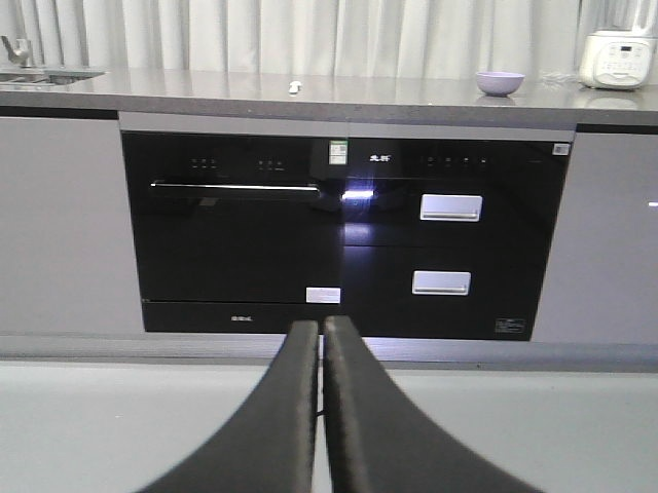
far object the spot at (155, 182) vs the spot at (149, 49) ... The spot at (149, 49).
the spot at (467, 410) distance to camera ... 1.43 m.
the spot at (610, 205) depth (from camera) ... 1.40 m.
